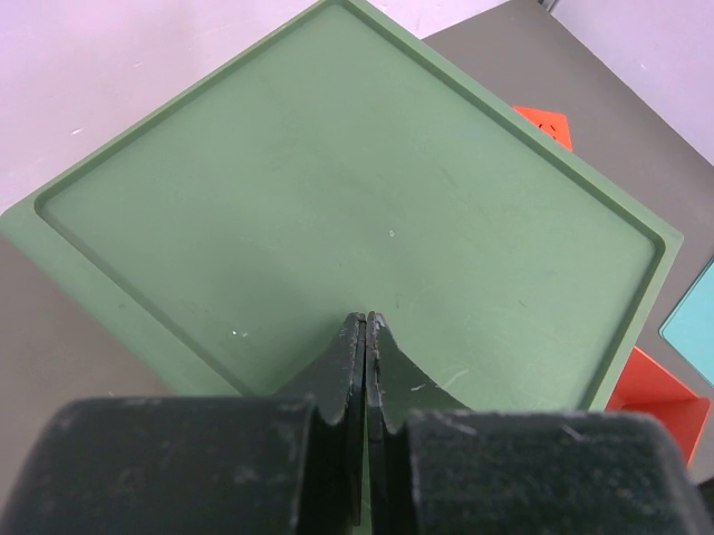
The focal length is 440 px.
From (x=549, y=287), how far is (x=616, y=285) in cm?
3.0

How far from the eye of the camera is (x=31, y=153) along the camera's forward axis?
305 millimetres

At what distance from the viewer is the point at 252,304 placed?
0.142m

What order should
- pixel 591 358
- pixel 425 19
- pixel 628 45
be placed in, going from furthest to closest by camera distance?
pixel 628 45
pixel 425 19
pixel 591 358

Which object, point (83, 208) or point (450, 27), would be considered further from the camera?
point (450, 27)

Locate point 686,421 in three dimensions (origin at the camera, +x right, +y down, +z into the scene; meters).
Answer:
(0.197, 0.094, 0.262)

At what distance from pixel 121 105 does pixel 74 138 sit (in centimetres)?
4.2

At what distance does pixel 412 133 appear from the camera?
0.178 meters

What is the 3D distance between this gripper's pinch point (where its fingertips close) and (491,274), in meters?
0.051

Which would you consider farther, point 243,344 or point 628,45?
point 628,45

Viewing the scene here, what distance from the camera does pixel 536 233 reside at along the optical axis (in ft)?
0.562

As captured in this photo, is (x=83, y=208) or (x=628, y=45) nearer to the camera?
(x=83, y=208)

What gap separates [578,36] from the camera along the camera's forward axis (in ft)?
2.032

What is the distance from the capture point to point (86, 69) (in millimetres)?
286

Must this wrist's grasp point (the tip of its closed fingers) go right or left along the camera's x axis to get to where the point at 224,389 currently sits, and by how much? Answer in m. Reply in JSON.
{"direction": "left", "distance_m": 0.042}

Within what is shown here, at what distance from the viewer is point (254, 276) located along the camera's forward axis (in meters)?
0.145

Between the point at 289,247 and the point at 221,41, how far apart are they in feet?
0.873

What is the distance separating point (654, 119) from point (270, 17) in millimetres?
483

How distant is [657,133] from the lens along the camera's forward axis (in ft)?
1.753

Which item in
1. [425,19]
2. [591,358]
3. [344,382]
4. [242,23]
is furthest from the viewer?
[425,19]

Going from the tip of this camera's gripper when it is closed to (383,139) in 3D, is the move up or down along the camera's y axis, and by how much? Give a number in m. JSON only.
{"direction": "up", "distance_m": 0.071}

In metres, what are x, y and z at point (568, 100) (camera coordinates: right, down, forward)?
(0.248, -0.202, 0.520)

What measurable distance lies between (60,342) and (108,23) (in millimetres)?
219

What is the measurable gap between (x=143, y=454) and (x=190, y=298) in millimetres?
114

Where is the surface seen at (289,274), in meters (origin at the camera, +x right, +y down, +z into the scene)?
(-0.025, 0.002, 0.147)

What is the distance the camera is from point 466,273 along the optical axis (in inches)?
6.27

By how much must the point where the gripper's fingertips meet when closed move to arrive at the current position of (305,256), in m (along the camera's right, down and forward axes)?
(-0.021, -0.023, 0.001)
